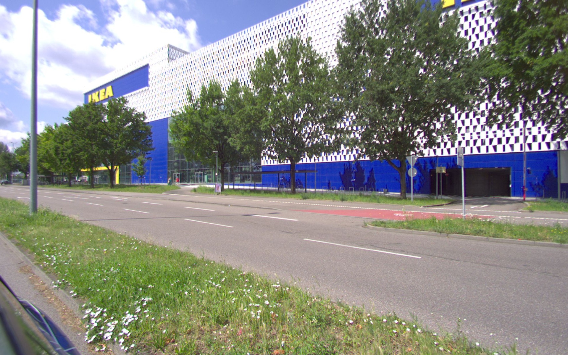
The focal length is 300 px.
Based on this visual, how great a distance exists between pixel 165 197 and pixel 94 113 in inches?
1163

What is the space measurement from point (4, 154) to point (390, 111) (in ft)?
333

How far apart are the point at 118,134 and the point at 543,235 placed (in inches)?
2173

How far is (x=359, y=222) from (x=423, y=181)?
26580 mm

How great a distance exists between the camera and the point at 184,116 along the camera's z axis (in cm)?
3780

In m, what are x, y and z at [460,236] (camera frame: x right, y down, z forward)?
(5.34, 1.73, 8.71)

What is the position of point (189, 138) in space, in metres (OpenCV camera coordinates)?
(-10.44, -4.25, 34.30)

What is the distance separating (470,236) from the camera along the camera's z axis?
8581mm

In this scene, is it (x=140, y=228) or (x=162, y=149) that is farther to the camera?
(x=162, y=149)

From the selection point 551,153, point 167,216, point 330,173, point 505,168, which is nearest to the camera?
point 167,216

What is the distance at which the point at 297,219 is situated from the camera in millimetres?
13022

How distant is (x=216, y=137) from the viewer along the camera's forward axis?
35.4 metres

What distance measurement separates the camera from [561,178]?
28.2 meters

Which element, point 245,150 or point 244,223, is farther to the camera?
point 245,150

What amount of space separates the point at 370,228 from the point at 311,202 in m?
12.1

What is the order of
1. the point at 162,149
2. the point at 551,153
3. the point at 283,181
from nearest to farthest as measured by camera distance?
the point at 551,153 < the point at 283,181 < the point at 162,149

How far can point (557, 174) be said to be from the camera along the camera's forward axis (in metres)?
28.3

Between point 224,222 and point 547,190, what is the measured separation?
33116mm

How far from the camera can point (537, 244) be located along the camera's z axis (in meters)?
7.59

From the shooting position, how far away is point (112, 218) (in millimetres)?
11648

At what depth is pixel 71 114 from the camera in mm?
48196

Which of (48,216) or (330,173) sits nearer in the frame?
(48,216)

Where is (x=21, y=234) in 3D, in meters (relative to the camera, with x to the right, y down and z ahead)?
(-6.16, 1.35, 7.04)
